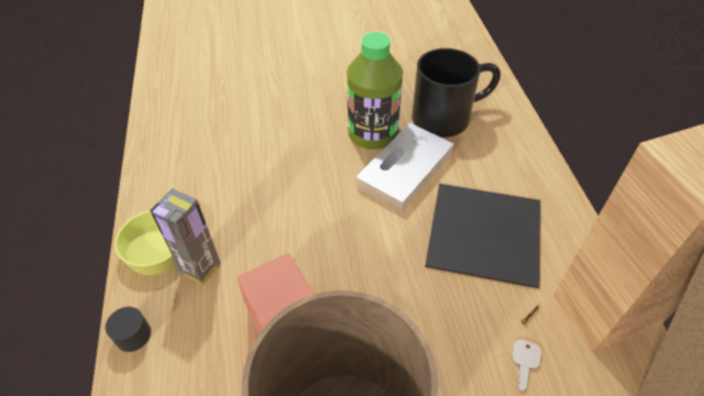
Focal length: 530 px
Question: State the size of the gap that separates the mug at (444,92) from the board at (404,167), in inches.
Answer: 0.5

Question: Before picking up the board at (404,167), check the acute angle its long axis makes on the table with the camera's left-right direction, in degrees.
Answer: 53

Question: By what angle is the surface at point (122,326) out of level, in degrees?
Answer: 0

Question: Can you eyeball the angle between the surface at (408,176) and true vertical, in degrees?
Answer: 90

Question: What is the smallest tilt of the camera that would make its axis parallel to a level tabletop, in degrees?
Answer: 50

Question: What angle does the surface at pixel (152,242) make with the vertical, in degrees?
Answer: 90

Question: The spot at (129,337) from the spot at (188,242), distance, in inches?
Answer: 3.6

